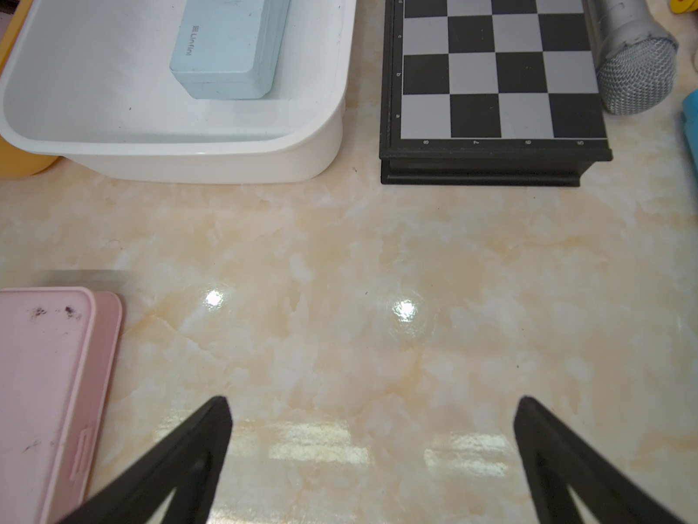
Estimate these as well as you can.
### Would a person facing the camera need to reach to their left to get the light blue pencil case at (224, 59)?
no

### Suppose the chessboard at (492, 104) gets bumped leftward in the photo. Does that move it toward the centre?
yes

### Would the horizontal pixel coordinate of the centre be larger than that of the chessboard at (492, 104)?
no

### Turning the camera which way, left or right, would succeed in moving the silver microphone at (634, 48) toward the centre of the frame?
right

